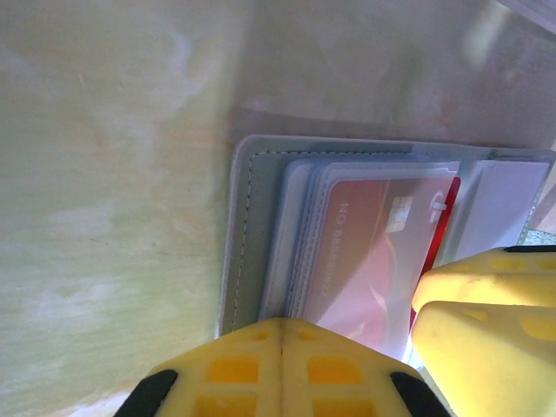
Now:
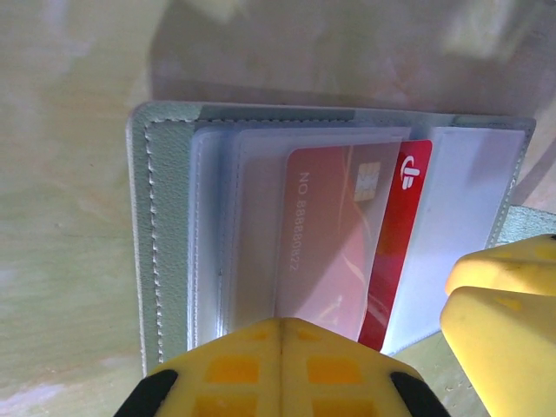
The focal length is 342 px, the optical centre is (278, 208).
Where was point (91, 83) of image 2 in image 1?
[199, 117]
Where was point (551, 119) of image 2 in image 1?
out of view
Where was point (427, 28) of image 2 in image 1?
[469, 69]
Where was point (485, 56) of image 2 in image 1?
[513, 94]
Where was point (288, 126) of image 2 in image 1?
[358, 158]
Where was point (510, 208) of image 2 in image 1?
[528, 232]
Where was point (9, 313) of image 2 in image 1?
[105, 324]
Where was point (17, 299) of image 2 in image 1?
[113, 311]
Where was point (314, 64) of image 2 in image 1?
[376, 101]
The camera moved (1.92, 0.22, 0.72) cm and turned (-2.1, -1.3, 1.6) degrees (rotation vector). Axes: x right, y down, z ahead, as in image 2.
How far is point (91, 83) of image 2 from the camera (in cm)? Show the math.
Match in image 1: (199, 117)
Lens distortion: small
Corrected for the turn = (199, 117) rotated by (2.1, 1.3, -1.6) degrees = (204, 106)
Shift in x = 204 - 91 = 113 px
Pixels from centre = 204 - 278 = -74 px
Depth = (focal length * move right - pixels from centre * move ahead) / shift = (342 * 1.92 - (-74) * 0.72) / 113 = (656.64 - (-53.28)) / 113 = 709.92 / 113 = 6.3 cm
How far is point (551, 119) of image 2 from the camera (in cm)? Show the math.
Match in image 1: out of view, so can't triangulate
Depth ≈ 16.0 cm
